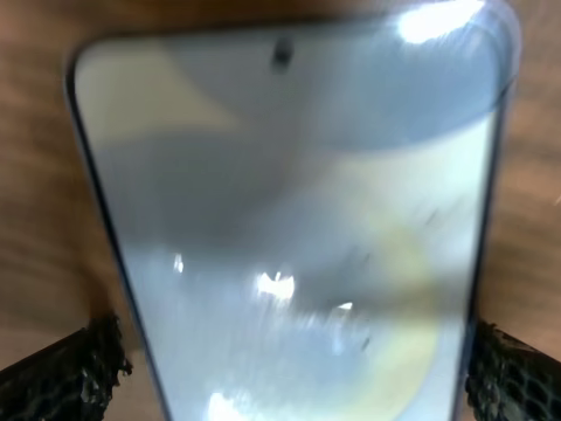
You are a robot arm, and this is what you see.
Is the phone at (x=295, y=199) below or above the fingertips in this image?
Above.
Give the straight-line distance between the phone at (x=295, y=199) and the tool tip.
Roughly 1.6 inches.
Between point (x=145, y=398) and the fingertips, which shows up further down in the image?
Point (x=145, y=398).
